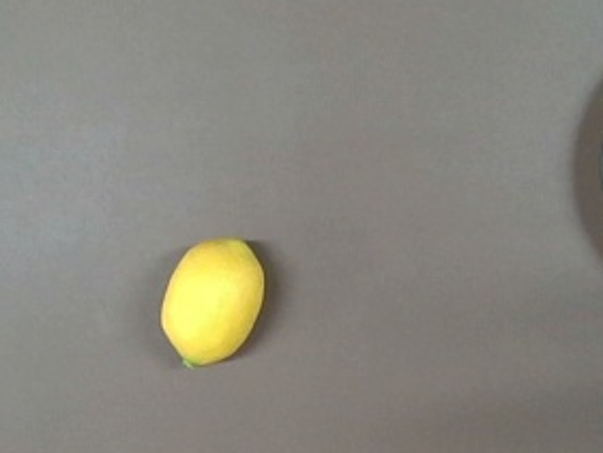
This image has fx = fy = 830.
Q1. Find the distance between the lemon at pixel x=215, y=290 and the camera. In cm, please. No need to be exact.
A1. 54 centimetres

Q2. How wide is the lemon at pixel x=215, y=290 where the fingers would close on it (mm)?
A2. 65 millimetres

